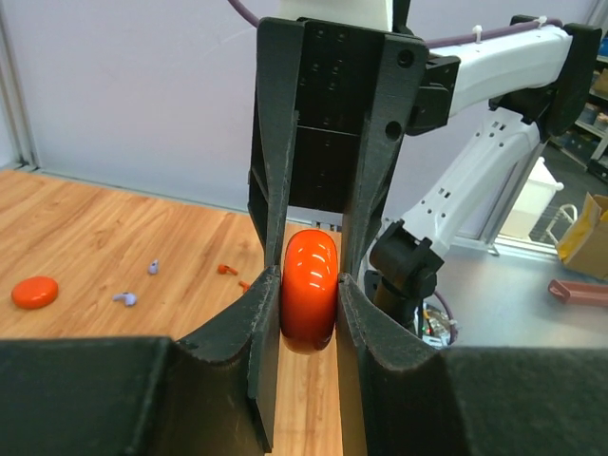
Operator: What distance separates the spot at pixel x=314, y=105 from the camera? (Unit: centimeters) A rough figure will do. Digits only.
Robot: 19
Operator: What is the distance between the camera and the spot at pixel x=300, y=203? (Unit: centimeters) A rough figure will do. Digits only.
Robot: 22
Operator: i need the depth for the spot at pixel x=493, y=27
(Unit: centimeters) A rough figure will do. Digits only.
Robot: 62
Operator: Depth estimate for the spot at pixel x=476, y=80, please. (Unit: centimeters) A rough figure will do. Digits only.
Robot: 34
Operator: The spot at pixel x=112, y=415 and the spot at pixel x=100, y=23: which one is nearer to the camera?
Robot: spot at pixel x=112, y=415
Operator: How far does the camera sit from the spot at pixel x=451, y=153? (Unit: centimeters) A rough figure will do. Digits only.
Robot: 75
